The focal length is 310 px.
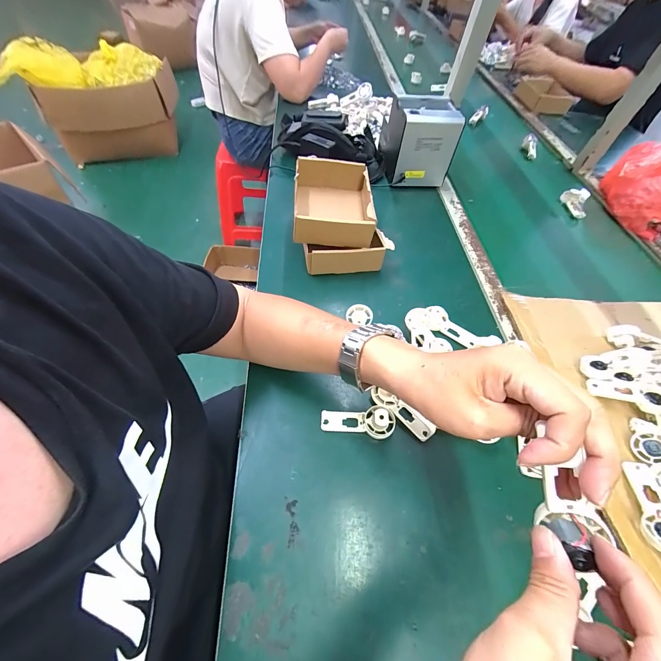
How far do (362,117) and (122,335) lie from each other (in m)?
0.856

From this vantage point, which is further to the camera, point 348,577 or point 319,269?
point 319,269

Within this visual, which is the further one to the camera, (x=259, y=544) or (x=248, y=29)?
(x=248, y=29)

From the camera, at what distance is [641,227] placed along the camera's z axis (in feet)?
2.332

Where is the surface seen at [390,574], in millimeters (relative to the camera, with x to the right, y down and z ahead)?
(62, 250, 313)

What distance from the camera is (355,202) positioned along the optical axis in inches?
23.46

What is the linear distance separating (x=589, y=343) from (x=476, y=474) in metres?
0.316

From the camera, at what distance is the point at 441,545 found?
0.329 metres

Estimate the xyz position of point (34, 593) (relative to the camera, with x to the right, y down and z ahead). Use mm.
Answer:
(-151, 134, 155)

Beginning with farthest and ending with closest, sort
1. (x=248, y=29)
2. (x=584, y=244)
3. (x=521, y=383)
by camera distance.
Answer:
(x=248, y=29), (x=584, y=244), (x=521, y=383)

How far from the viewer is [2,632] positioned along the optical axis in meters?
0.141

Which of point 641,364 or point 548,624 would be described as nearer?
point 548,624

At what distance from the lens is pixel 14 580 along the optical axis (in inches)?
5.95

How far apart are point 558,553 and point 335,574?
22.0 centimetres

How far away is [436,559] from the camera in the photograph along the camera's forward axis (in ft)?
1.055

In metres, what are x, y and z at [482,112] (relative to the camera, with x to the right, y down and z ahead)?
(0.514, -0.738, 1.033)

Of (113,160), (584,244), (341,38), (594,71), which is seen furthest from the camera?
(113,160)

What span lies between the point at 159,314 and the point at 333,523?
0.282m

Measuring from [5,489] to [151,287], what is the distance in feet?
0.545

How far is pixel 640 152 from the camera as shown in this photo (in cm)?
79.3

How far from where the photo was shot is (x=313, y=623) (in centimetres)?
28.7

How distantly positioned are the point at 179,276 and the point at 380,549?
353 mm

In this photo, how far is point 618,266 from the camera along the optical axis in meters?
0.691
